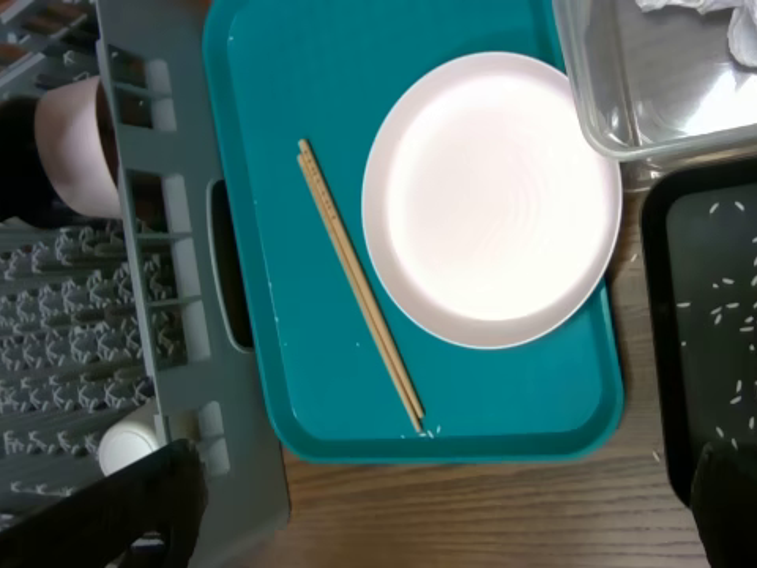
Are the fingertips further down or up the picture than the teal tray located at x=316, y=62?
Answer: Down.
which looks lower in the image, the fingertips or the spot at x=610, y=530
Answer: The spot at x=610, y=530.
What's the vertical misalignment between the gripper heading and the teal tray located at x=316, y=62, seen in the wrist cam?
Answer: Up: 6.2 centimeters.
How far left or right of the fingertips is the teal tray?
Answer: Left: 10.7 centimeters.
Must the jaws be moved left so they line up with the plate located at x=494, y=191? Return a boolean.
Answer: False
